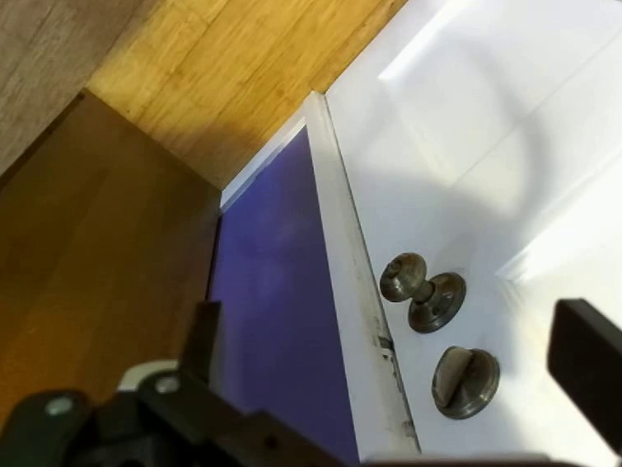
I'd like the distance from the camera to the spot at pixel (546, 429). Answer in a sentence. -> The camera is 42.9 cm from the spot at pixel (546, 429).
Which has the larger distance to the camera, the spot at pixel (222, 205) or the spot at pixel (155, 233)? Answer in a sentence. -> The farther one is the spot at pixel (222, 205).
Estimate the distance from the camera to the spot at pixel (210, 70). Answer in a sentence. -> I'd say 143.3 cm.
